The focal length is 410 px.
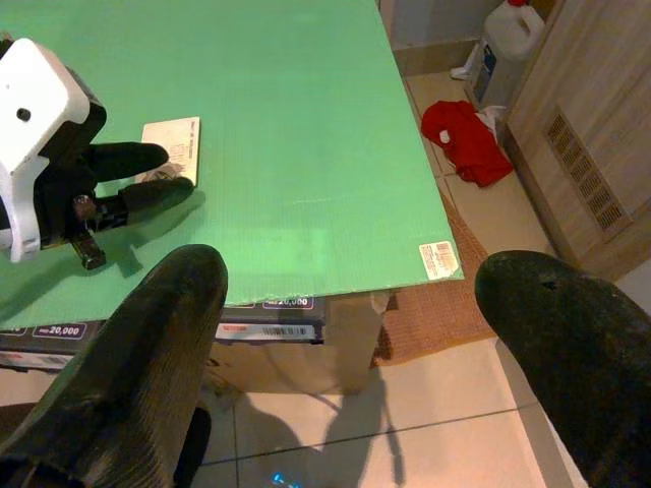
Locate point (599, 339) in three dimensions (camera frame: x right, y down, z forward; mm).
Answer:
(44, 15, 65)

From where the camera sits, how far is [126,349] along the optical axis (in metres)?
0.06

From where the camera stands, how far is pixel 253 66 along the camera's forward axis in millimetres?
409

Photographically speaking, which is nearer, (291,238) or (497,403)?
(291,238)

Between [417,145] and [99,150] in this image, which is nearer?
[99,150]

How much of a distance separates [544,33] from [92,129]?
2.852ft

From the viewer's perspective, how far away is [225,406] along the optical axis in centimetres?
79.2

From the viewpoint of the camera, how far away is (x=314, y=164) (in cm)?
34.1

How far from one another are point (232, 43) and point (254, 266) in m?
0.27

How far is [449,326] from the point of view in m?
0.85

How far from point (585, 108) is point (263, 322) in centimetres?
72.5

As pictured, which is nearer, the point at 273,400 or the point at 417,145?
the point at 417,145

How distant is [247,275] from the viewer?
291mm

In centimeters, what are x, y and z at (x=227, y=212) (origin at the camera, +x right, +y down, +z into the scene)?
(-7.4, -2.2, 31.7)

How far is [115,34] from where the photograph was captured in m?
0.44

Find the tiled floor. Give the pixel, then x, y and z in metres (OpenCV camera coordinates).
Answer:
(407, 408), at (0.161, 0.321, 0.787)

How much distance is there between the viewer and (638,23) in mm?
598

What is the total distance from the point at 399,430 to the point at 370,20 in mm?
686
